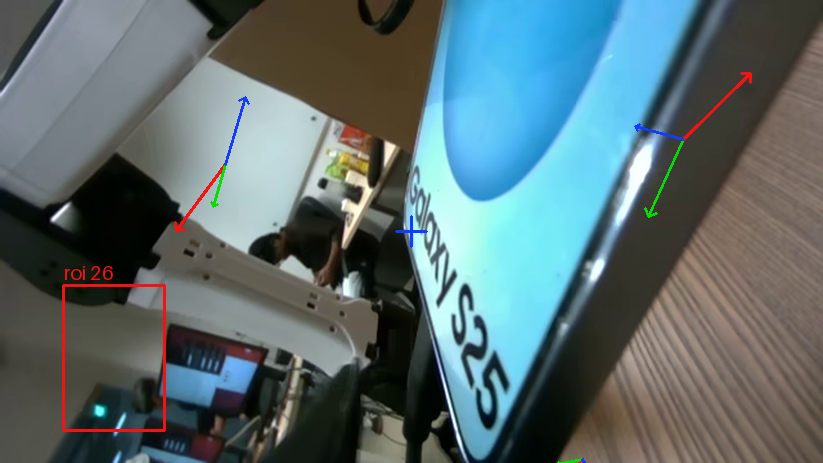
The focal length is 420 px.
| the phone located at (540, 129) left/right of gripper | Right |
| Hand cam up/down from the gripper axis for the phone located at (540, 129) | Up |
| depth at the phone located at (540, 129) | 4.1 cm |
